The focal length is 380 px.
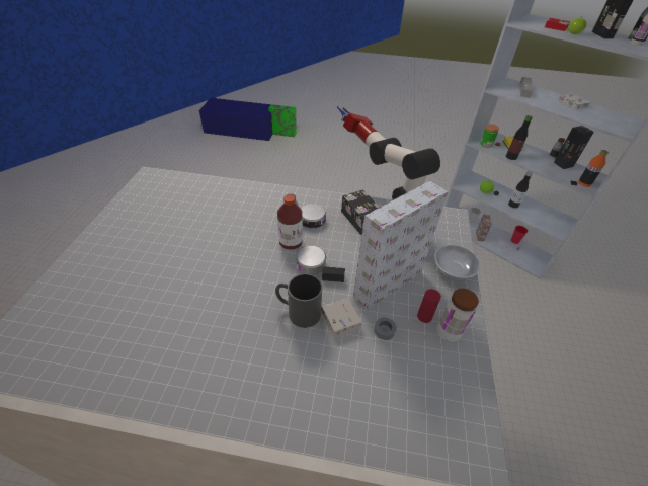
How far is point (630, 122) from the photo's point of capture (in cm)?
172.5

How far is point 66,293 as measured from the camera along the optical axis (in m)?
0.97

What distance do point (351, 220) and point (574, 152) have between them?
1443 mm

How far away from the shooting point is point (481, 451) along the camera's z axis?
736 mm

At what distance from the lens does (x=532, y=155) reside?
2070mm

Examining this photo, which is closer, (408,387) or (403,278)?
(408,387)

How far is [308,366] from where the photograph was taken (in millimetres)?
848

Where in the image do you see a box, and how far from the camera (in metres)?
(341, 317), 0.910 metres

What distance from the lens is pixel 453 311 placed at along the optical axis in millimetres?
833

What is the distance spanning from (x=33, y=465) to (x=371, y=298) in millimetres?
1010

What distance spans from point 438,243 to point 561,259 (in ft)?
5.53

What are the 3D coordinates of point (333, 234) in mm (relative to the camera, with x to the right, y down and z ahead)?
(29, -26, 1156)

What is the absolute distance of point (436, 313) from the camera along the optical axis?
3.157 feet

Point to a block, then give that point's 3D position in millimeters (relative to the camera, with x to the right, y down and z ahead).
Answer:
(333, 274), at (26, 85, 1004)

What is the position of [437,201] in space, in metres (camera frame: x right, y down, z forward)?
(0.258, -0.093, 0.854)

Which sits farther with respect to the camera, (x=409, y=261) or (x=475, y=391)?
(x=409, y=261)

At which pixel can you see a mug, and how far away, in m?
(303,309), 0.864 m

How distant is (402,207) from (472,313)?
277 millimetres

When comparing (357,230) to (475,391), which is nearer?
(475,391)

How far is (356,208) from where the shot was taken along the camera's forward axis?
1.15 metres
